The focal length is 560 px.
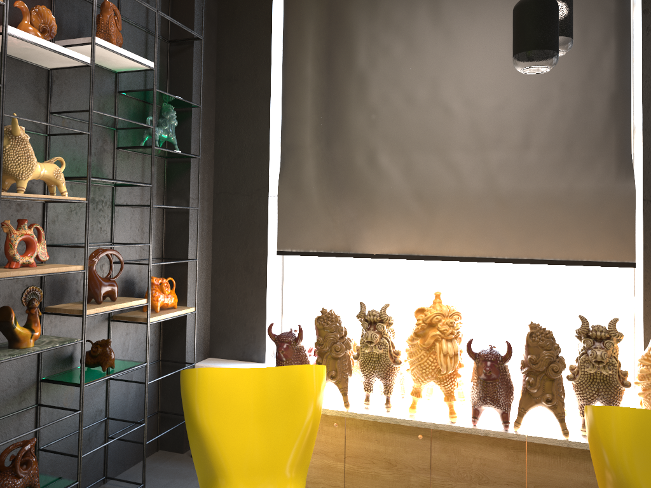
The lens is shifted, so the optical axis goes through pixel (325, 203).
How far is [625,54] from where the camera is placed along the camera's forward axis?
3205 mm

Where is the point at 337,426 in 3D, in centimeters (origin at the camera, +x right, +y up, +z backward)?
(6, -120, -302)

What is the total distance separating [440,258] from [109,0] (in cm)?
250

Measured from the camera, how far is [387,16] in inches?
143

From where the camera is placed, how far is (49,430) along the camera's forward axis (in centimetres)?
286

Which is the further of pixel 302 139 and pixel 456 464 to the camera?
pixel 302 139

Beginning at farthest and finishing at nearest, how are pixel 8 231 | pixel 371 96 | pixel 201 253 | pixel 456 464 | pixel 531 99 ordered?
pixel 201 253
pixel 371 96
pixel 531 99
pixel 456 464
pixel 8 231

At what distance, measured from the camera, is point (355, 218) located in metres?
3.65

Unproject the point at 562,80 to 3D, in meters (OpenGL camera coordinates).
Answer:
(1.39, 0.72, -3.29)

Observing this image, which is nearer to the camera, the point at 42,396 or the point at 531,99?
the point at 42,396

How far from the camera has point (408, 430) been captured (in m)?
2.89

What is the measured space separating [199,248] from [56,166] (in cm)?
136

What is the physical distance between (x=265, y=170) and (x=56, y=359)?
1.73m

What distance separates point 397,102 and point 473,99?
473mm

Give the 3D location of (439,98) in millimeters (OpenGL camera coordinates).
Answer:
(715, 659, -3522)

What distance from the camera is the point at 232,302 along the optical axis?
12.9ft

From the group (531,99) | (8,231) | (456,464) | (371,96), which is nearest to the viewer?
(8,231)

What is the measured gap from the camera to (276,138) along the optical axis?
13.1ft

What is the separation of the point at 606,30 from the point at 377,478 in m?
2.79

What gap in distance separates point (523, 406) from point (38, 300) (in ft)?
7.70

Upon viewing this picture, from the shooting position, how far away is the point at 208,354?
3.97 m

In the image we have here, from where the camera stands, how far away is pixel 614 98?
3197mm

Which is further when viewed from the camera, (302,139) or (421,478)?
(302,139)
